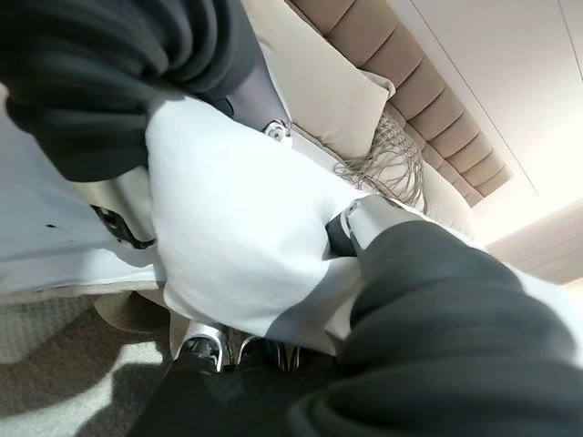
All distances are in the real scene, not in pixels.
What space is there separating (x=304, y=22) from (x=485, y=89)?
3.463 ft

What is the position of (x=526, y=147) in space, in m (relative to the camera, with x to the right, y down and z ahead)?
(1.442, -0.459, 1.693)

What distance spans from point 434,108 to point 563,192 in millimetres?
1581

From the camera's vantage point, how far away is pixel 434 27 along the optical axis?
1.17 meters

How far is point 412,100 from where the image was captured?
1212 millimetres

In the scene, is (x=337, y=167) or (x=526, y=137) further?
(x=526, y=137)

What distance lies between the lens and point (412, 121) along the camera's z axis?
1.28 metres

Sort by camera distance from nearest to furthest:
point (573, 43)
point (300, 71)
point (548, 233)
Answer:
point (300, 71) < point (573, 43) < point (548, 233)

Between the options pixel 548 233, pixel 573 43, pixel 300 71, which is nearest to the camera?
pixel 300 71

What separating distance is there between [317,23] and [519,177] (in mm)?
1762

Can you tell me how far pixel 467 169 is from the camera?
1537 millimetres

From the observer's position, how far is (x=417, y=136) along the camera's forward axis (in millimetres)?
1342

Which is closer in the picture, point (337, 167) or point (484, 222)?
point (337, 167)

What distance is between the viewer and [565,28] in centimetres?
121.0

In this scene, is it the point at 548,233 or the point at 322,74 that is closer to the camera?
the point at 322,74

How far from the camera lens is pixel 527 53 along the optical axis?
1284 millimetres

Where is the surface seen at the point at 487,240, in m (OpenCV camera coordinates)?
(1.717, 0.150, 2.412)

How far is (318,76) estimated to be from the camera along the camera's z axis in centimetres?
87.0

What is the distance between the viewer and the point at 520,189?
197.0cm

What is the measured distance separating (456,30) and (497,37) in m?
0.21

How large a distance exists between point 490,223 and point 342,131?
1947 millimetres

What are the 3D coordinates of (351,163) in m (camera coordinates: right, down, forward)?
(0.230, -0.213, 0.995)

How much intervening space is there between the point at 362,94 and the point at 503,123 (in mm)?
1083
